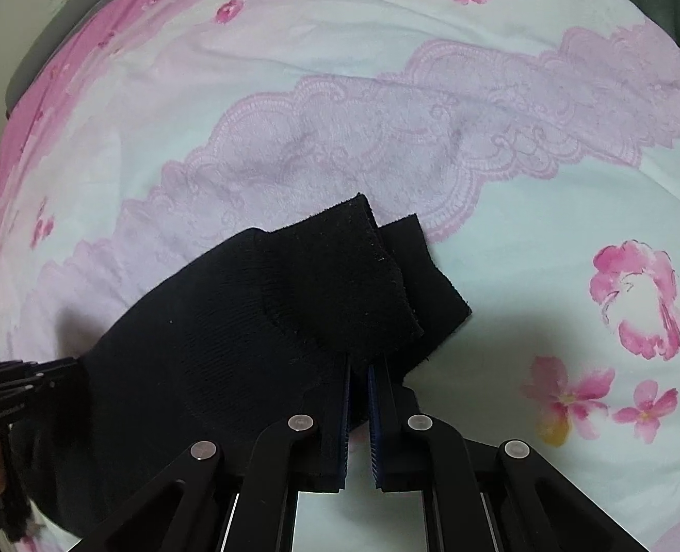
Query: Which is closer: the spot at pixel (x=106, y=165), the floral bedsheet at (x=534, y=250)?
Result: The floral bedsheet at (x=534, y=250).
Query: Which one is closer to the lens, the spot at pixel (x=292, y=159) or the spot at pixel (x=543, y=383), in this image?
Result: The spot at pixel (x=543, y=383).
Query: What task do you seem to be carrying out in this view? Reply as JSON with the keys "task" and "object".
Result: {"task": "gripping or handling a piece of fabric, possibly to fold or straighten it", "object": "black knitted cloth item, possibly a sock"}
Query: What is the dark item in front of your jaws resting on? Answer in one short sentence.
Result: It is lying on pale fabric patterned with pink flowers and a lacy purple band.
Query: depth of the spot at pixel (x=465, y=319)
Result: 5.7 in.
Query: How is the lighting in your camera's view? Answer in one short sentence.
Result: The lighting is rather dim and uneven, with soft shadows, but the main things can still be made out.
